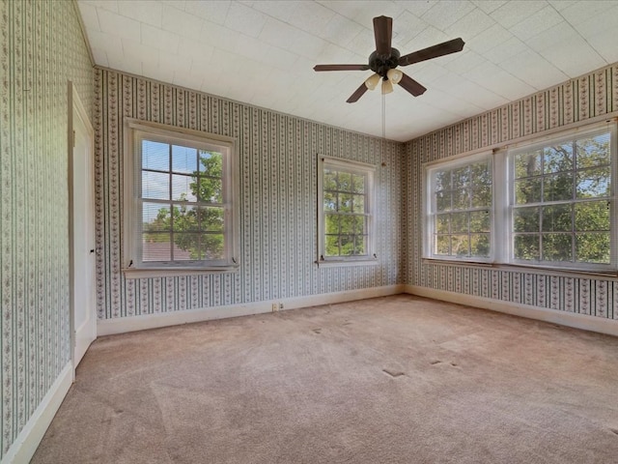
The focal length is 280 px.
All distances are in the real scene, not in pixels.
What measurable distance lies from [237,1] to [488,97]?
3.14m

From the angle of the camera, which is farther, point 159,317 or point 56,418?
point 159,317

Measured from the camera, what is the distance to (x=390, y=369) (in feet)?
7.08

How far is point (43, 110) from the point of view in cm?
160

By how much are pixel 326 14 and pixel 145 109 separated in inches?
86.5

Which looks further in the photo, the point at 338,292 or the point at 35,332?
the point at 338,292

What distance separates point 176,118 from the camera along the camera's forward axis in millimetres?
3320

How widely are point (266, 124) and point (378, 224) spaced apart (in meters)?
2.46

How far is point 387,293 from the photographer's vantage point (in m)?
4.99

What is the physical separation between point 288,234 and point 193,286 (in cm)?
141

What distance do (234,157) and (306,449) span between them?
124 inches

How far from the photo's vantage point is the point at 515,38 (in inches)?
98.3

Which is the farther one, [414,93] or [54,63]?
[414,93]

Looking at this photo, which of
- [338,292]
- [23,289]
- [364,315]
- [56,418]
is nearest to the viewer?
[23,289]

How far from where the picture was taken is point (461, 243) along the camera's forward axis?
4410 mm

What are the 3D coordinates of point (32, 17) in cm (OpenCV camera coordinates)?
(-146, -113, 149)

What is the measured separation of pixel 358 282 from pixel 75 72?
4.19 m

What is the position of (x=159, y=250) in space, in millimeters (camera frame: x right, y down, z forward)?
(-1691, 213, 3209)

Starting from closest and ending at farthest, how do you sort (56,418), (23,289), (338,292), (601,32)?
(23,289)
(56,418)
(601,32)
(338,292)

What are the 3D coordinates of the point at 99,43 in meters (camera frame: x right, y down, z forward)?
(-1.91, -1.71, 2.58)

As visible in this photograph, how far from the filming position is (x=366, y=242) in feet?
15.9

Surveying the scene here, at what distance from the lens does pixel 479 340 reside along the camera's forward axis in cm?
278

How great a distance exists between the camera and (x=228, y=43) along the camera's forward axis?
2.56 meters
